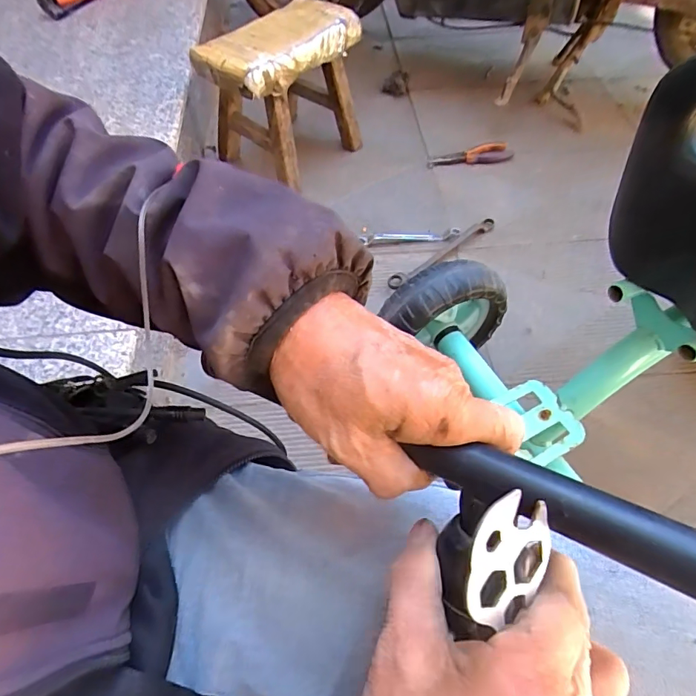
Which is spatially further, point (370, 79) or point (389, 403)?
point (370, 79)

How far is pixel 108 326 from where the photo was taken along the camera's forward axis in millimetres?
587

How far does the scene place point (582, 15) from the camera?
0.904 metres

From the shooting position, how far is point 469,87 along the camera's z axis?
1.072m

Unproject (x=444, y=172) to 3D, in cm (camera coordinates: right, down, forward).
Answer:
(20.1, -36.5, 97.9)

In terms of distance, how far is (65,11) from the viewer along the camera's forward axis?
3.311 feet

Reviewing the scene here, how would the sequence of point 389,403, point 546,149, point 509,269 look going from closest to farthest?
point 389,403
point 509,269
point 546,149

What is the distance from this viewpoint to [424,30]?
108.1 centimetres

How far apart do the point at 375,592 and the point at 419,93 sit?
1.133m

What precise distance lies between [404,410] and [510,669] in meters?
0.094

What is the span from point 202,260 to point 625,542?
194 mm

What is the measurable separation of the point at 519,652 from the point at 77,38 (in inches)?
51.67

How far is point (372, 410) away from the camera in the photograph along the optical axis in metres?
0.194

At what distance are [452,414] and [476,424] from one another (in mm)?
13

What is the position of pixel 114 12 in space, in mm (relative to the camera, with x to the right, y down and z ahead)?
(-506, -727, 1021)

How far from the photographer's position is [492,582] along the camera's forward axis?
0.167 m

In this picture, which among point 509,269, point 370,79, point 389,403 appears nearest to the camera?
point 389,403

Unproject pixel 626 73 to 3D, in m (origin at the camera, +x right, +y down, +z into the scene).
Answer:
(0.577, -0.569, 0.975)

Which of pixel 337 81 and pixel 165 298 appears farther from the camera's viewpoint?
pixel 337 81

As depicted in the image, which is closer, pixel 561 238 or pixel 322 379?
pixel 322 379

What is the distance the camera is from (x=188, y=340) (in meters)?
0.244

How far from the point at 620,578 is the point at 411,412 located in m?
0.158

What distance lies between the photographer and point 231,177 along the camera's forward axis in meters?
0.232
